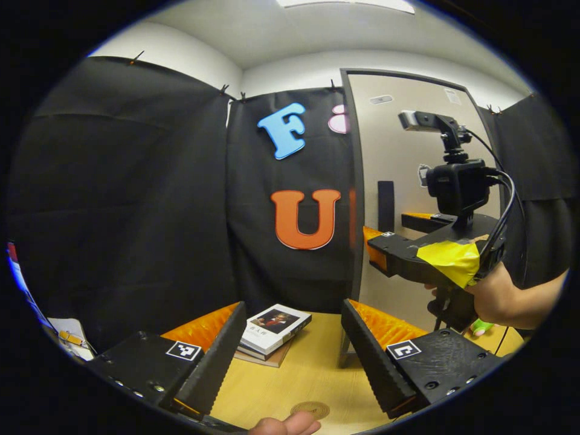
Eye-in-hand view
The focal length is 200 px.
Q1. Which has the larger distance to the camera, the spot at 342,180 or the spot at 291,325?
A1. spot at 342,180

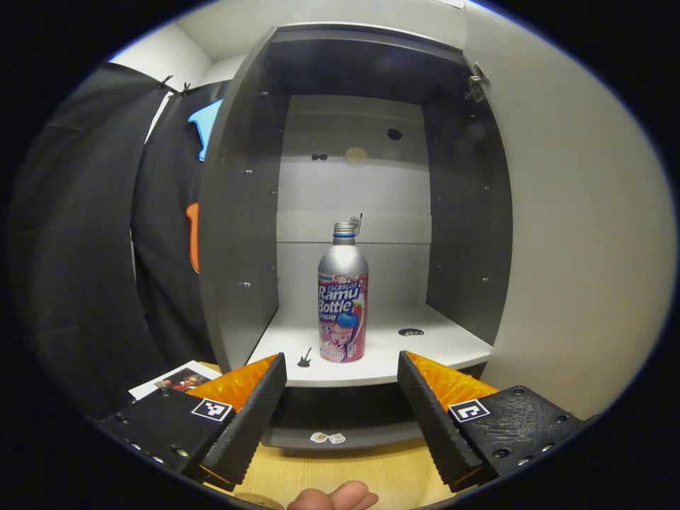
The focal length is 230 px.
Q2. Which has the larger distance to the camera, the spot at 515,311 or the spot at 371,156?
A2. spot at 371,156

